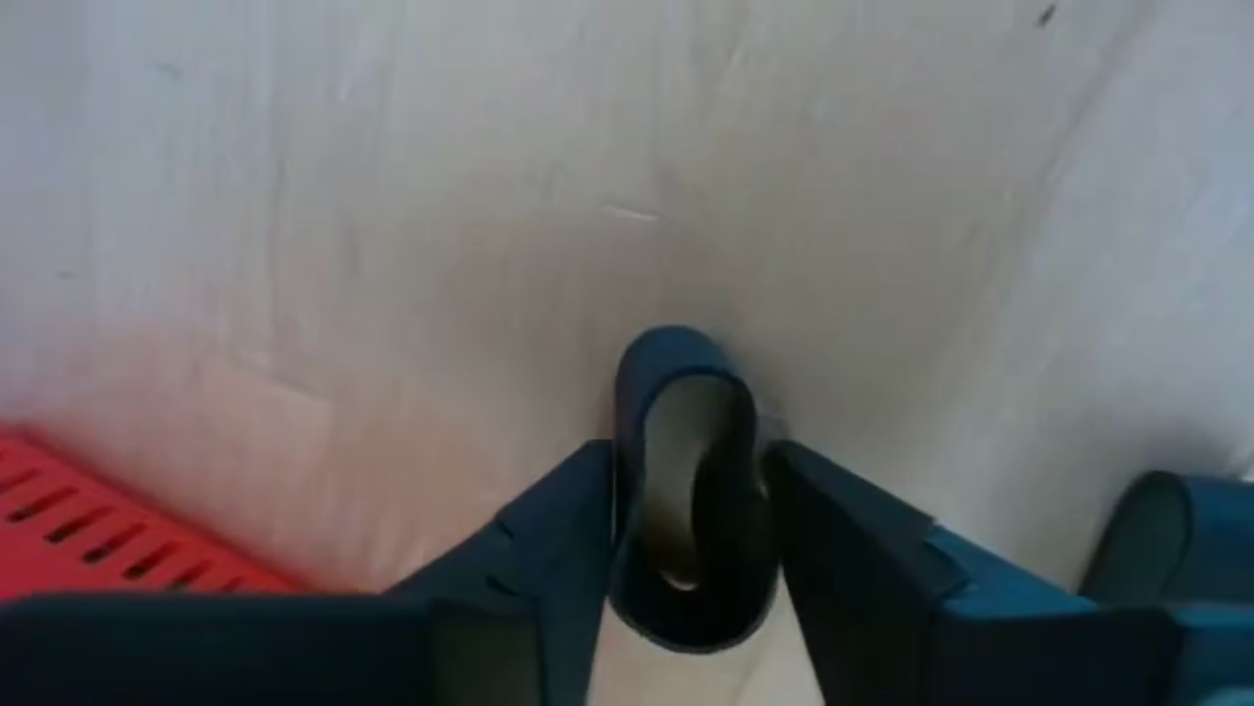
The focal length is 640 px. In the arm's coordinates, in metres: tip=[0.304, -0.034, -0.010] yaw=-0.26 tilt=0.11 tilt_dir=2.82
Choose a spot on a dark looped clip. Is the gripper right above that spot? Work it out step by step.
Dark looped clip: pixel (684, 489)
Where the gripper would land: (691, 469)
Gap right in the image ≈ 0.000 m
Gap up in the image ≈ -0.002 m
Image right, in the arm's axes = (cos(yaw), sin(yaw)) = (cos(-0.26), sin(-0.26)) = (0.966, -0.257)
Image up, in the arm's axes = (-sin(yaw), cos(yaw)) = (0.257, 0.966)
Move = gap right × image right + gap up × image up = 0.000 × (0.966, -0.257) + (-0.002) × (0.257, 0.966) = (-0.001, -0.002) m
Goal = tip + move = (0.304, -0.034) + (-0.001, -0.002) = (0.303, -0.036) m
Length of the move = √((-0.001)² + (-0.002)²) = 0.002 m
Lined up (within 0.02 m)? 0.002 < 0.02, so yes
